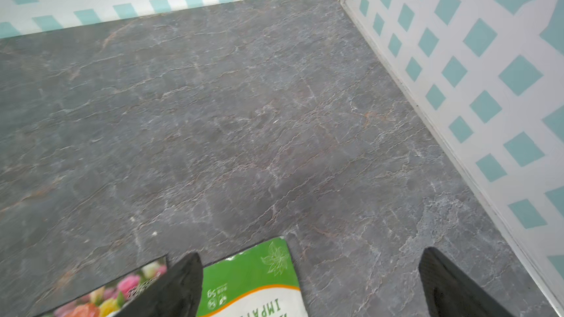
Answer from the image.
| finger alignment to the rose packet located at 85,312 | left by 19.7 centimetres, then down by 12.1 centimetres |
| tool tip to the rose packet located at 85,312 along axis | 4.7 centimetres |
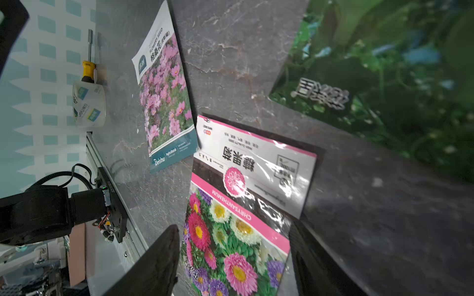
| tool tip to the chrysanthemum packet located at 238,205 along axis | 4.1 centimetres |
